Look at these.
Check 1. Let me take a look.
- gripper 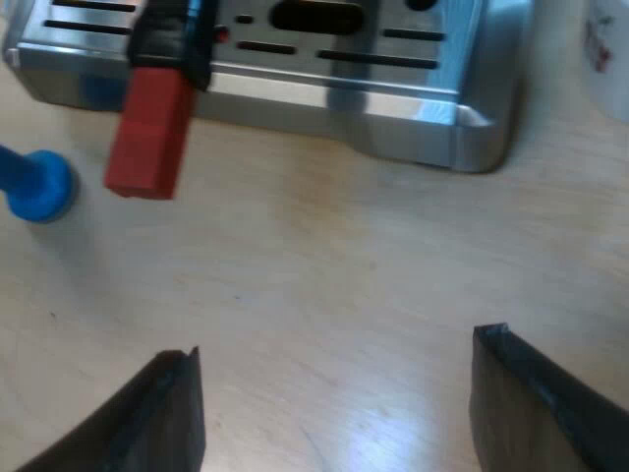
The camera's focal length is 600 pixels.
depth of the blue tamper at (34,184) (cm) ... 40
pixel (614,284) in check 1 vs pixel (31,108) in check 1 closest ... pixel (614,284) in check 1
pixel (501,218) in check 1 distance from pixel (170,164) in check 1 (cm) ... 19
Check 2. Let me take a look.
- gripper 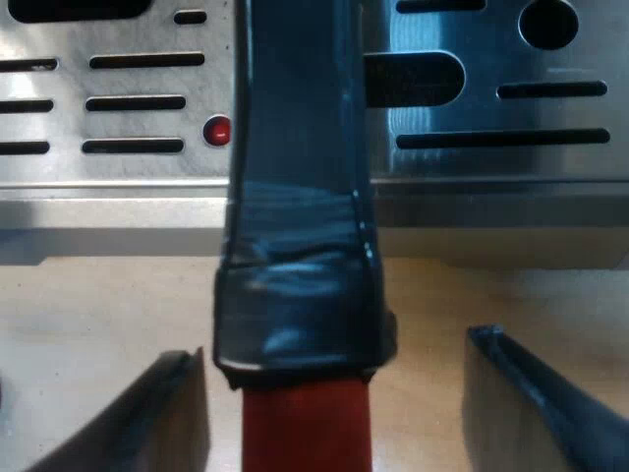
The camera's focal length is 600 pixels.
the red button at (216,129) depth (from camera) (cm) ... 21
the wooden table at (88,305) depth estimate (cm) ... 26
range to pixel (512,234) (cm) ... 20
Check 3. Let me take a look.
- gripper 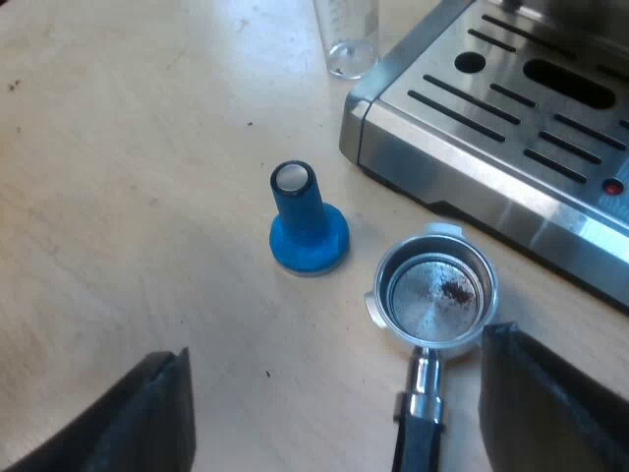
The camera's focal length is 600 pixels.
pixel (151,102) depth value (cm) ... 47
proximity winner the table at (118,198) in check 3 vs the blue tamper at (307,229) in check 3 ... blue tamper
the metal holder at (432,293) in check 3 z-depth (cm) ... 31
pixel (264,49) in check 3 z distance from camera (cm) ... 48
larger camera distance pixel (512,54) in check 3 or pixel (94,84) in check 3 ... pixel (94,84) in check 3
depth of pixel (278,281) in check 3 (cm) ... 37
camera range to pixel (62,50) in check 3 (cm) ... 51
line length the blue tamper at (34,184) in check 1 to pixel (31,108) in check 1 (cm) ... 8
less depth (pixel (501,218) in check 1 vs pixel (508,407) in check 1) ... pixel (508,407) in check 1
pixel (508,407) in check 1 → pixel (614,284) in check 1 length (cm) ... 24
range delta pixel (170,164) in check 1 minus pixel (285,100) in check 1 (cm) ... -11
